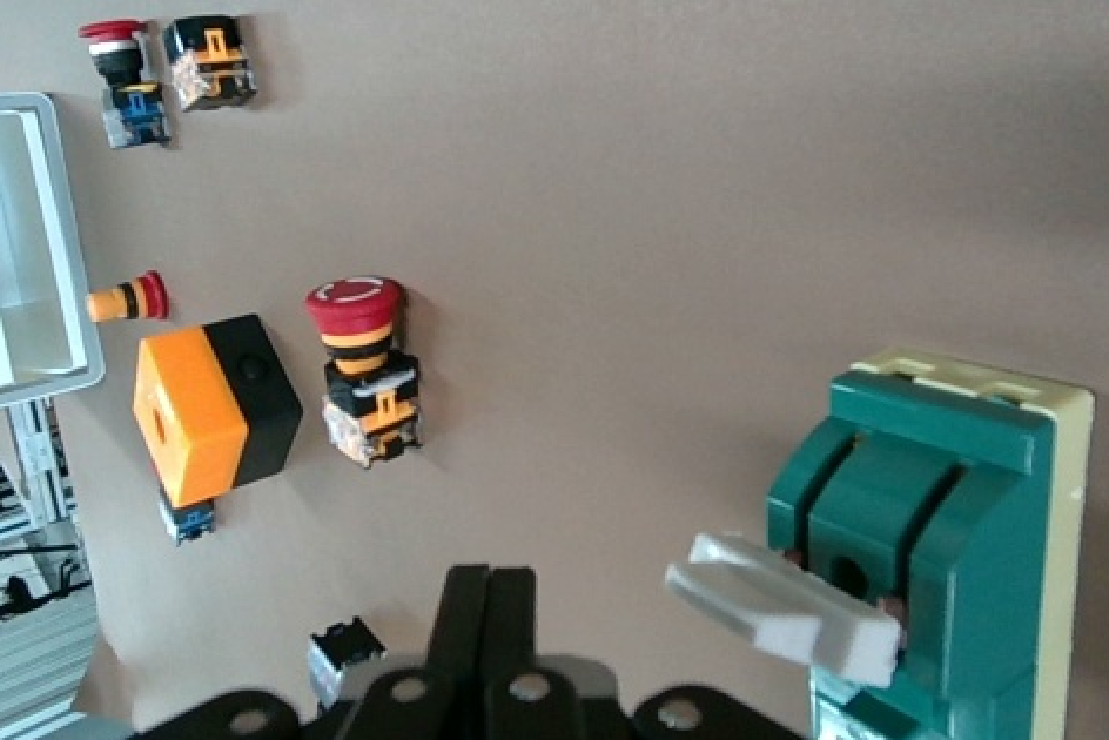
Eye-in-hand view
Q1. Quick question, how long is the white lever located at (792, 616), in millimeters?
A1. That's around 38 millimeters.

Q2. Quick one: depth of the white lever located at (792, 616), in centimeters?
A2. About 14.8 centimeters.

